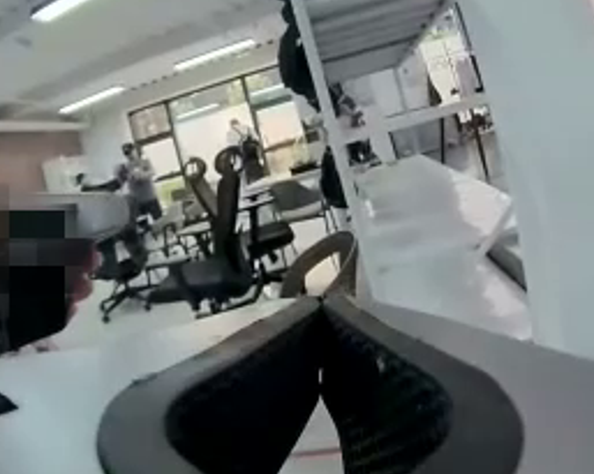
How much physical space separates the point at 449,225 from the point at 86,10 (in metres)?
3.716

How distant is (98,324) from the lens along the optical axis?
2801 millimetres

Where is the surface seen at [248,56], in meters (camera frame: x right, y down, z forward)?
(-0.678, -2.328, 4.135)

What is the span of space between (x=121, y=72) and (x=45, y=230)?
15.727ft

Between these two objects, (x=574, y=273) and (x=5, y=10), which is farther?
(x=5, y=10)

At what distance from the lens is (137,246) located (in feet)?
9.539

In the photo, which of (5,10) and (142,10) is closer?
(5,10)

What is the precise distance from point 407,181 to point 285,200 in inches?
42.32

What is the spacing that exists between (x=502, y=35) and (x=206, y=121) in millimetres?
4244

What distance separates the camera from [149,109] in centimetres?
418.1

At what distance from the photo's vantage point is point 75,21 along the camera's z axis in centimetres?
280.9

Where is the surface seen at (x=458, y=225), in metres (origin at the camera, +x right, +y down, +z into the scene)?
(0.540, -0.020, 1.120)

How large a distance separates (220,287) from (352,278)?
0.985 metres

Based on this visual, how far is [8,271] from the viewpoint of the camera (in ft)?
0.558

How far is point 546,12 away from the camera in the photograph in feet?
1.758

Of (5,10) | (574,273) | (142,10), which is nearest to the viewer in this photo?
(574,273)

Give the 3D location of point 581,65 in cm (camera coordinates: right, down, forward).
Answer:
(62.7, -33.3, 55.7)

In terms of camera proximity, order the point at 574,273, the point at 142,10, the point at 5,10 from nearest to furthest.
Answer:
the point at 574,273 → the point at 5,10 → the point at 142,10

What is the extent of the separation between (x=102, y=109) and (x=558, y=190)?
5.209 m

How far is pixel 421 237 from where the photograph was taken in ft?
3.732

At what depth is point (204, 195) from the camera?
2.205 m

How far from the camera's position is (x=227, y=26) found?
359.8 centimetres
